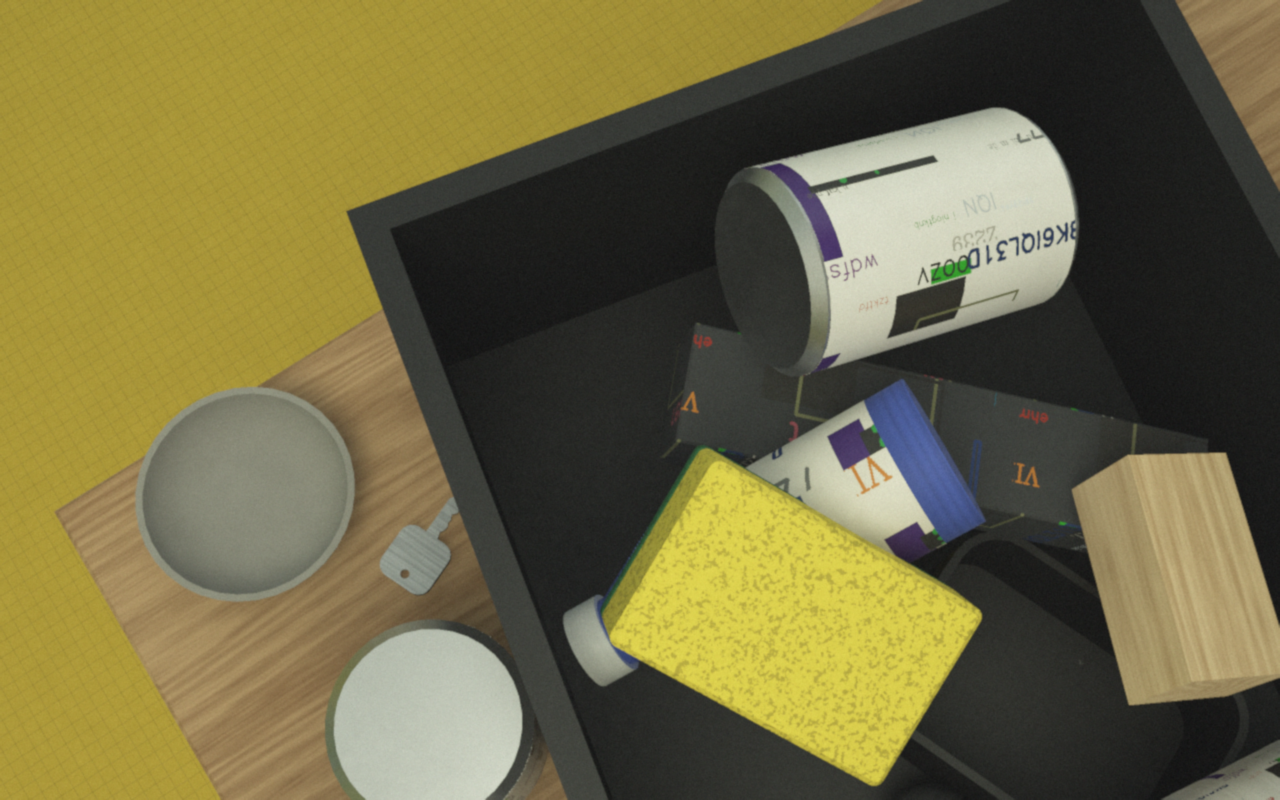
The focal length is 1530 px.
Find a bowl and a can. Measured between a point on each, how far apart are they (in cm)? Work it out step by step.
Bowl: pixel (245, 494), depth ≈ 66.4 cm
Can: pixel (894, 238), depth ≈ 50.2 cm
Gap in the image plane ≈ 27.2 cm
Depth gap = 66.4 - 50.2 = 16.2 cm
Straight-line distance = sqrt(gap in the image plane^2 + depth gap^2) = sqrt(27.2^2 + 16.2^2) = 31.7 cm
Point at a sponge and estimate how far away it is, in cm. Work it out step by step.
Pixel: (787, 617)
Opposite edges: (643, 535), (930, 701)
Apparent size = sqrt((930 - 643)^2 + (701 - 535)^2) = 332 px
Actual size ≈ 10.7 cm
Depth = focal length * actual size / apparent size = 1530 * 10.7 / 332 = 49.3 cm
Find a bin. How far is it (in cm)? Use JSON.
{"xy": [1055, 695], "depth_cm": 64.1}
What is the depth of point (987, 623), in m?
0.65
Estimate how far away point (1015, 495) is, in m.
0.56
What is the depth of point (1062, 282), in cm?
54.4
